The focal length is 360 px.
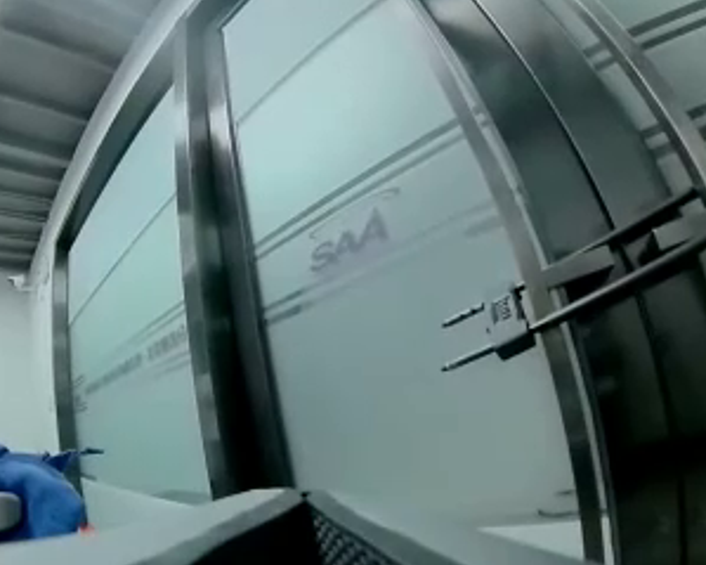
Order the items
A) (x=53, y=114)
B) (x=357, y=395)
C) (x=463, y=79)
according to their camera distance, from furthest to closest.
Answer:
(x=53, y=114)
(x=357, y=395)
(x=463, y=79)

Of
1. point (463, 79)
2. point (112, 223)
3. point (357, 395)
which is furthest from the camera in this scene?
point (112, 223)

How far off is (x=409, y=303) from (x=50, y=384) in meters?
2.950

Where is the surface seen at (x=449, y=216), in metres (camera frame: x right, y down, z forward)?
(0.166, -0.114, 0.607)

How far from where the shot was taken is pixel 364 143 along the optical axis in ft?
2.392

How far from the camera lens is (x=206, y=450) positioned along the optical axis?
75.4 cm

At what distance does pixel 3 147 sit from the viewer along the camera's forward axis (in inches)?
80.08

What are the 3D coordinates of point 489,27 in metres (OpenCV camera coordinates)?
(0.262, -0.476, 0.589)

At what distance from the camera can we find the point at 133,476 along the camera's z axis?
4.157 ft

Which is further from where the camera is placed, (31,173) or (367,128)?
(31,173)

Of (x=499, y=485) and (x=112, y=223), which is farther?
(x=112, y=223)

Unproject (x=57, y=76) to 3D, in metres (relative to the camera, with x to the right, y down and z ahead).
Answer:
(-2.010, -1.512, 1.858)

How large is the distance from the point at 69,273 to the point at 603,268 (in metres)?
3.091

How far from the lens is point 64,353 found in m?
2.095

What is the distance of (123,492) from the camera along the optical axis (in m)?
1.316

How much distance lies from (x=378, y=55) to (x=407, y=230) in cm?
41.9

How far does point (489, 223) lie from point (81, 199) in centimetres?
255.0

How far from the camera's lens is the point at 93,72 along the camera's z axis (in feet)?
6.405

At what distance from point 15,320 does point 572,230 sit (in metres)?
4.869

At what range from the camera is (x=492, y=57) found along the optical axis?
58.1cm

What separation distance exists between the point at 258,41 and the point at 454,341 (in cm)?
107.8

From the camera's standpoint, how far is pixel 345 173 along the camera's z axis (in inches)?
29.45
